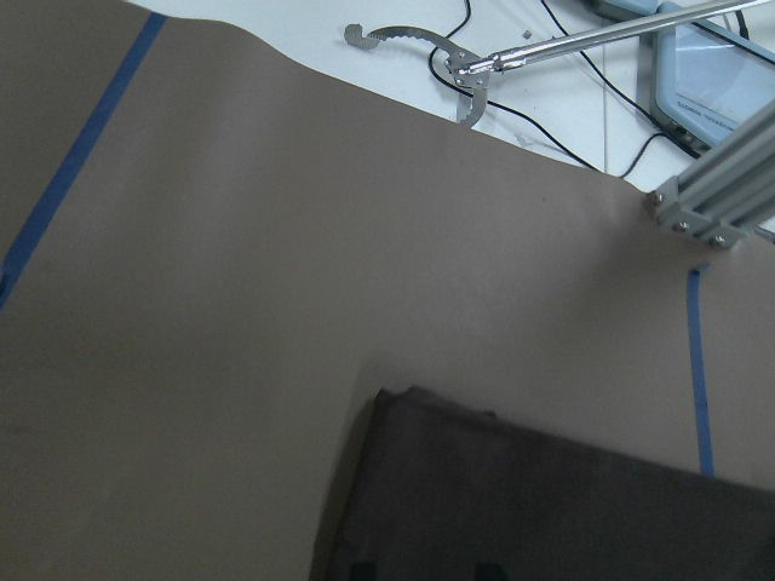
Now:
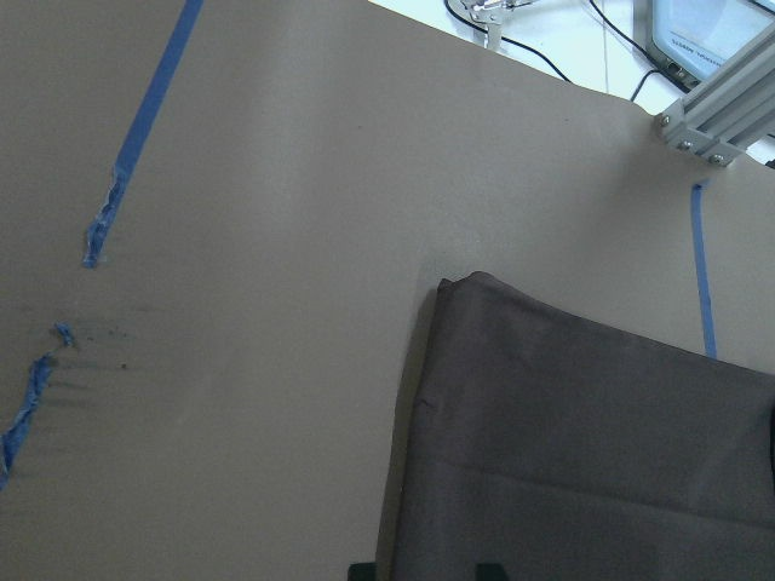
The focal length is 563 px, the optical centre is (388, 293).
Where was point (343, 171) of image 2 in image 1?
[276, 262]
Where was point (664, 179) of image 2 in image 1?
[655, 264]
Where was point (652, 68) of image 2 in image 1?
[656, 131]
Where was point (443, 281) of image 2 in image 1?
[381, 392]
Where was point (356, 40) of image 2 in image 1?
[308, 115]
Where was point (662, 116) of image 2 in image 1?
[655, 194]
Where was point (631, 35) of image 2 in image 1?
[633, 97]
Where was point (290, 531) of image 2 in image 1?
out of view
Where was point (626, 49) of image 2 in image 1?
[628, 111]
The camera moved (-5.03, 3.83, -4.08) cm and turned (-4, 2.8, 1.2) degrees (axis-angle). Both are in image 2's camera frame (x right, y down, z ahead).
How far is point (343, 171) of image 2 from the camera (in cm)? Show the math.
Same point in image 1: (276, 262)
Lens distortion: small
Corrected for the turn = (276, 262) rotated by (4, -2.8, -1.2) degrees = (245, 224)
Shift in x = 245 - 343 = -98 px
Pixels from centre = 245 - 388 = -143 px
Depth = (focal length * move right - pixels from centre * move ahead) / shift = (563 * (-5.03) - (-143) * (-4.08)) / (-98) = (-2831.89 - 583.44) / (-98) = -3415.33 / (-98) = 34.9 cm
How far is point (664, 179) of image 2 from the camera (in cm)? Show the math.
Same point in image 1: (655, 264)
Lens distortion: small
Corrected for the turn = (655, 264) rotated by (4, -2.8, -1.2) degrees = (623, 220)
Shift in x = 623 - 664 = -41 px
Pixels from centre = 623 - 388 = 235 px
Depth = (focal length * move right - pixels from centre * move ahead) / shift = (563 * (-5.03) - 235 * (-4.08)) / (-41) = (-2831.89 - (-958.8)) / (-41) = -1873.09 / (-41) = 45.7 cm
